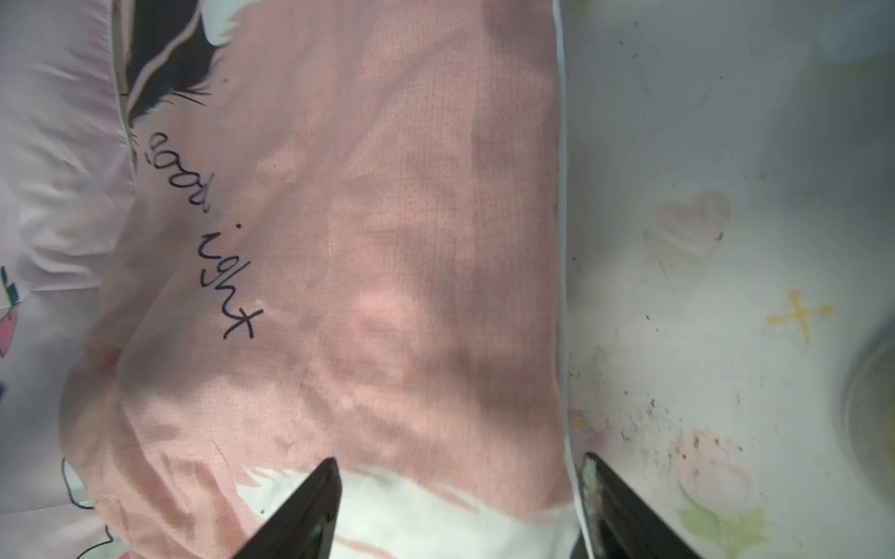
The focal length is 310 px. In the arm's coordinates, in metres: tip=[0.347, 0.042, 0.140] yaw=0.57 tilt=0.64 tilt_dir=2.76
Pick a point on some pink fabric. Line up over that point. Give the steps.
Pink fabric: pixel (371, 132)
Going straight down, the gripper lands at: (476, 433)
Offset right in the image: about -0.050 m
Offset up in the image: about 0.118 m
Image right, in the arm's axes = (cos(yaw), sin(yaw)) = (cos(0.57), sin(0.57)) = (0.842, 0.540)
Image up, in the arm's axes = (-sin(yaw), cos(yaw)) = (-0.540, 0.842)
Move = offset right * image right + offset up * image up = -0.050 * (0.842, 0.540) + 0.118 * (-0.540, 0.842) = (-0.106, 0.072) m
Goal = tip + move = (0.347, 0.042) + (-0.106, 0.072) = (0.241, 0.114) m
Length of the move = sqrt((-0.106)^2 + 0.072^2) = 0.128 m
Lined up to begin with (within 0.02 m)? 0.128 >= 0.02, so no
